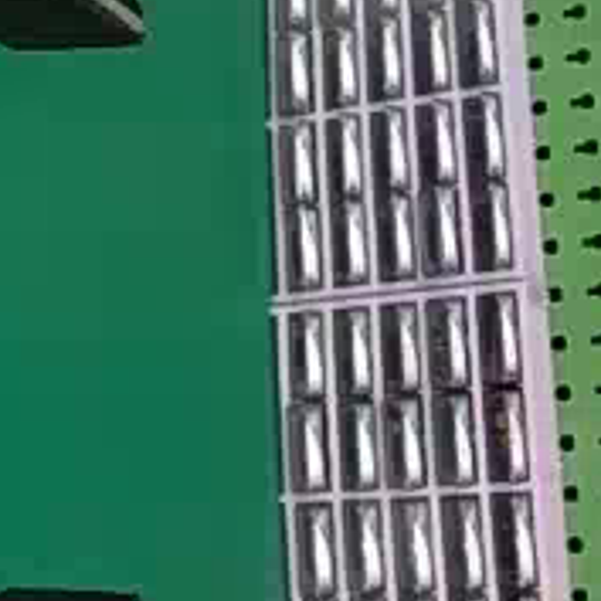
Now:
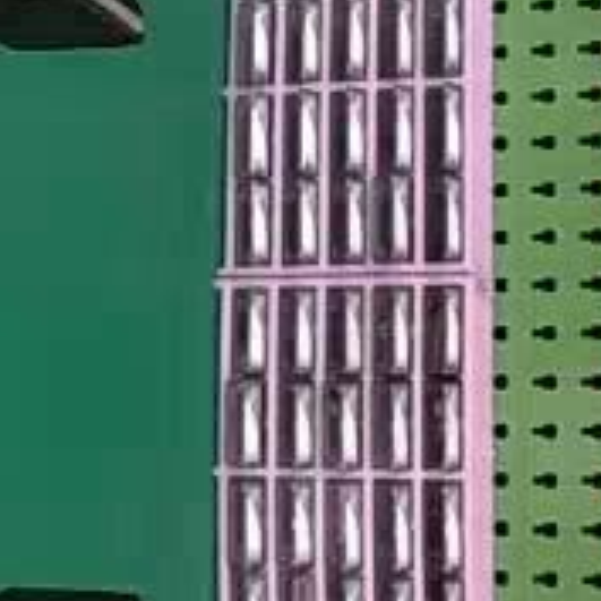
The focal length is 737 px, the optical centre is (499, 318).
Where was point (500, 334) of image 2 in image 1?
[559, 344]
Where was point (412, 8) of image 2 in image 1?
[444, 22]
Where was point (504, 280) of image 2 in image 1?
[558, 289]
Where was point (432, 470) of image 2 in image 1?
[499, 482]
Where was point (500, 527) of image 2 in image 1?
[574, 544]
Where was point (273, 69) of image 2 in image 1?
[313, 97]
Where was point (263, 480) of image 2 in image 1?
[329, 505]
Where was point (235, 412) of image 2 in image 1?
[298, 438]
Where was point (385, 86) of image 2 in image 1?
[423, 102]
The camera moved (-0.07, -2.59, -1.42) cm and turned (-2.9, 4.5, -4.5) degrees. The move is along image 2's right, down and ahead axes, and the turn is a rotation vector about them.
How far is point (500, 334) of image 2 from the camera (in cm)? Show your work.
In image 1: (559, 344)
Lens distortion: small
Corrected for the turn = (559, 344) rotated by (2.9, -4.5, 4.5) degrees = (500, 309)
Parallax in y = 309 - 334 = -25 px
Pixels from centre = 309 - 318 = -9 px
Depth = (focal length * move down - pixels from centre * move ahead) / parallax = (737 * (-2.59) - (-9) * (-1.42)) / (-25) = (-1908.83 - 12.78) / (-25) = -1921.61 / (-25) = 76.9 cm
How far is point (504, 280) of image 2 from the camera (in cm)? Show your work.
In image 1: (558, 289)
Lens distortion: small
Corrected for the turn = (558, 289) rotated by (2.9, -4.5, 4.5) degrees = (504, 254)
Parallax in y = 254 - 280 = -26 px
Pixels from centre = 254 - 318 = -64 px
Depth = (focal length * move down - pixels from centre * move ahead) / parallax = (737 * (-2.59) - (-64) * (-1.42)) / (-26) = (-1908.83 - 90.88) / (-26) = -1999.71 / (-26) = 76.9 cm
